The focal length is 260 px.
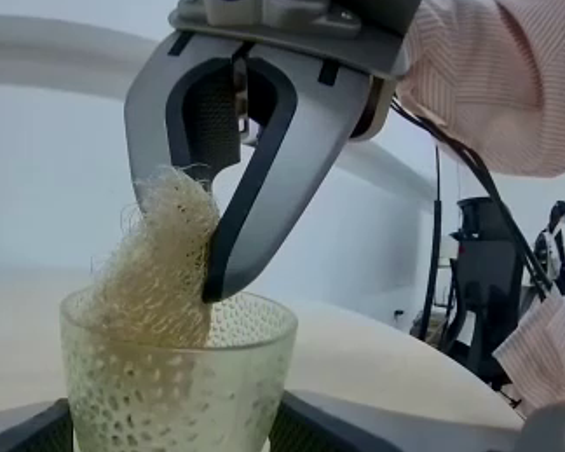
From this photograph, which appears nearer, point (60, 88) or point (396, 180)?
point (60, 88)

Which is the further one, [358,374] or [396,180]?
[396,180]

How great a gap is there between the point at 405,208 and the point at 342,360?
7.184ft

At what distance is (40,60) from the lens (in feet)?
1.784

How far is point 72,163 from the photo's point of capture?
0.620m

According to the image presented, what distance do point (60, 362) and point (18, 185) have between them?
674 millimetres

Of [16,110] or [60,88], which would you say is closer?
[16,110]

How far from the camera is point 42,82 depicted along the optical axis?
0.552 metres

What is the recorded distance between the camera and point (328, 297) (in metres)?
1.504

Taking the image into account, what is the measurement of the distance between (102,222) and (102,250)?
9.0 cm

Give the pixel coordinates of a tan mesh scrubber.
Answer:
[154, 260]

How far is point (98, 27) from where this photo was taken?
56.5cm

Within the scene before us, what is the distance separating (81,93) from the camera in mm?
642

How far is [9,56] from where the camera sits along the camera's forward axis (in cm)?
46.8

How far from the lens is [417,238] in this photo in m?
2.519

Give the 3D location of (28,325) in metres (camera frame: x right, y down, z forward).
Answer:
(-0.315, 0.124, 0.213)

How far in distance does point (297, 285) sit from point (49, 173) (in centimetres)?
114.5

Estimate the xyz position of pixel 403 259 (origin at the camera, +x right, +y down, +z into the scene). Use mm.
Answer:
(1017, 250, 2281)
